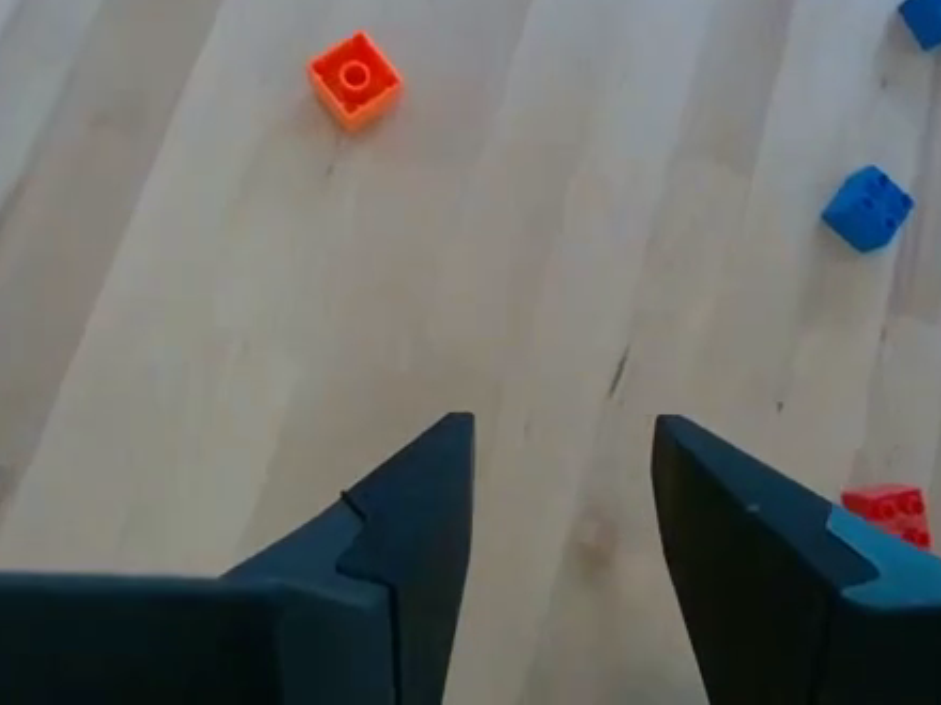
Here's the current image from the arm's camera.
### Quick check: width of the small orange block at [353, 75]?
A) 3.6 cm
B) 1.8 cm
A

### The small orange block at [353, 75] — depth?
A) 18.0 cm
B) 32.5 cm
B

